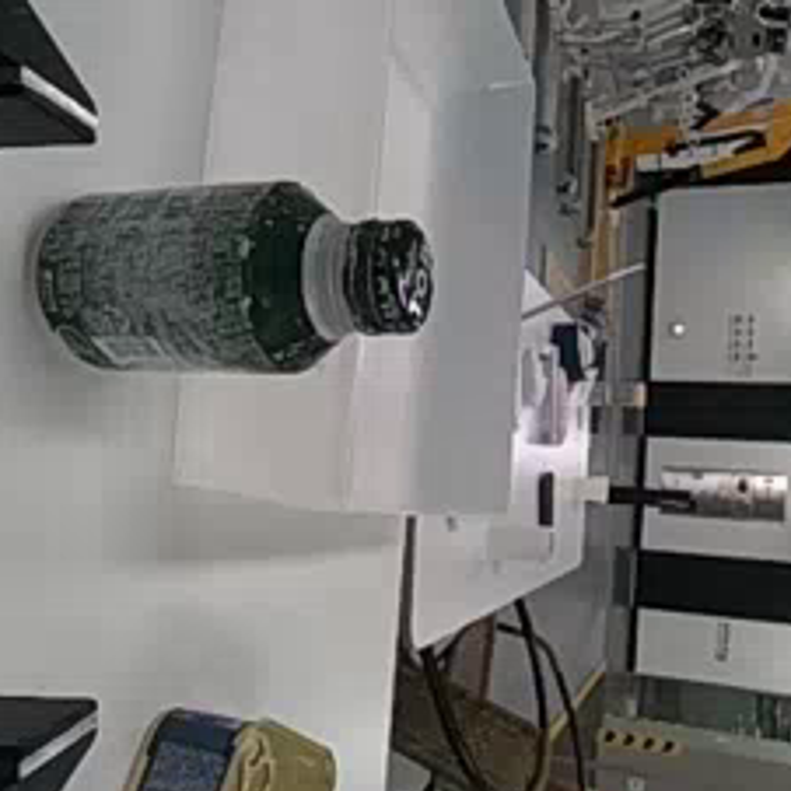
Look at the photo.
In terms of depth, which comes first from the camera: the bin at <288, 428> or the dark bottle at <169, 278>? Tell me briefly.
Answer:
The dark bottle is the nearer one.
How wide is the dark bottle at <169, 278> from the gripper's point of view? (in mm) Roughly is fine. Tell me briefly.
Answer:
About 59mm.
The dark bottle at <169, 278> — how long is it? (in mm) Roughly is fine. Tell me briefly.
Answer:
around 138mm
